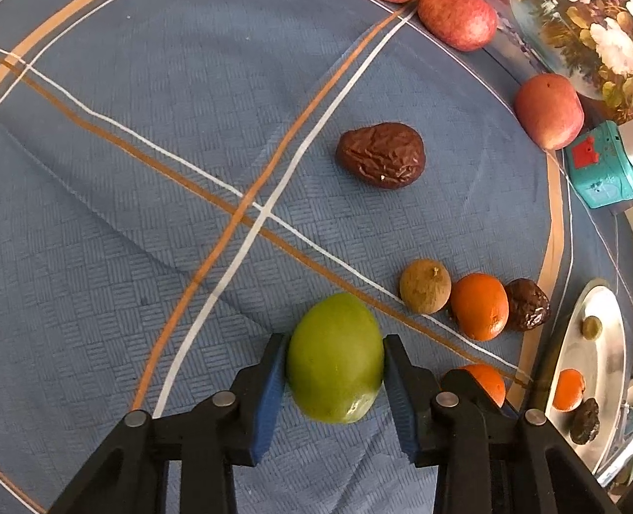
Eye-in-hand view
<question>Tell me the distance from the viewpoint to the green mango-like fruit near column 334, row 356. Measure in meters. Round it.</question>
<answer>Estimated at 0.10 meters.</answer>
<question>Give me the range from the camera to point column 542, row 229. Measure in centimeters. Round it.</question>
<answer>That's 19 centimeters.</answer>
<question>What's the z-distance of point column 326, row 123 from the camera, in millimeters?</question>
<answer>Somewhere near 150 millimeters.</answer>
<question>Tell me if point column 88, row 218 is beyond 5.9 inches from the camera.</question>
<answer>no</answer>
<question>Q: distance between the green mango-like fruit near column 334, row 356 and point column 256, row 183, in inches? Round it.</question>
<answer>That's roughly 3 inches.</answer>
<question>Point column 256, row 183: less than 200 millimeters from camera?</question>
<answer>yes</answer>
